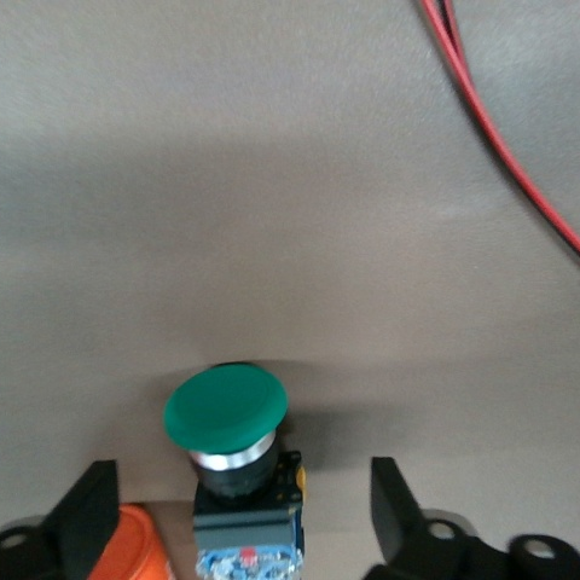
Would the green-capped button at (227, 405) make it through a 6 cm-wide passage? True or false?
True.
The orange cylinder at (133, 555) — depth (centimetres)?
16.6 cm.
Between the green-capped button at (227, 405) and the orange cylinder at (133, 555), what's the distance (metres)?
0.072 m.
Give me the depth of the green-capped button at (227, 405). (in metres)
0.145 m.
